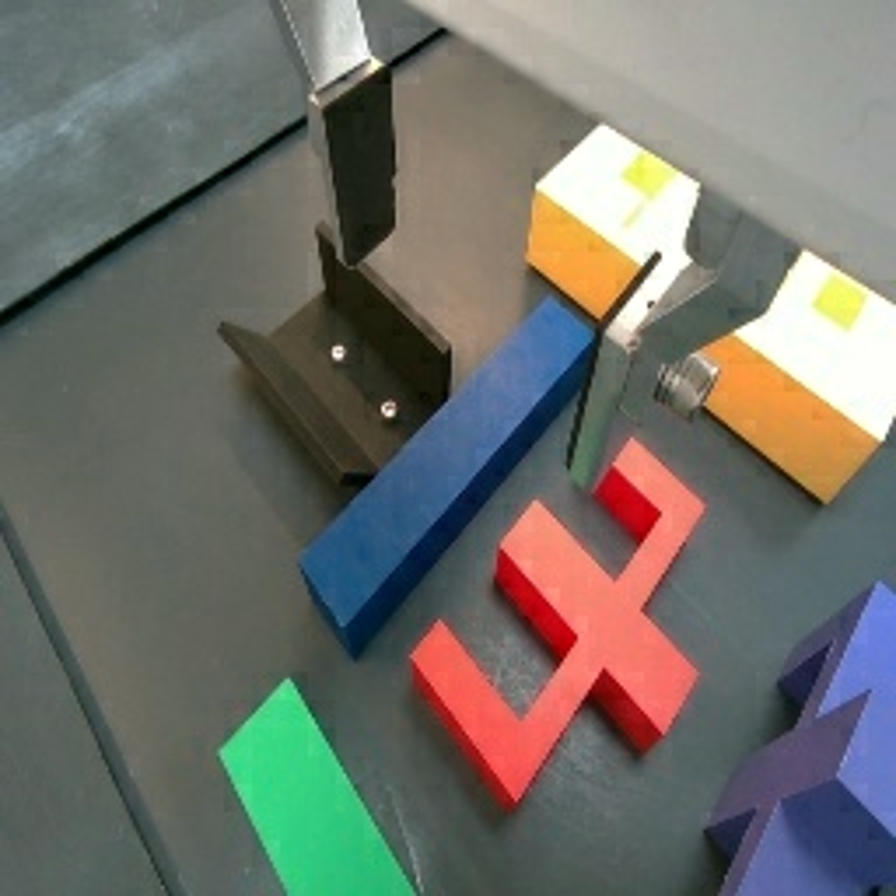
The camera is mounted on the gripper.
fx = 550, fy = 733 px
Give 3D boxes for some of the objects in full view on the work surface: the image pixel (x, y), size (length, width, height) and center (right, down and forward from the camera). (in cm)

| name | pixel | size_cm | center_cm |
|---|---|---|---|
| red block | [610, 652] | [15.6, 9.8, 3.0] | [7.0, 6.9, 28.1] |
| blue rectangular block | [383, 544] | [20.0, 4.3, 3.7] | [0.8, 0.8, 31.7] |

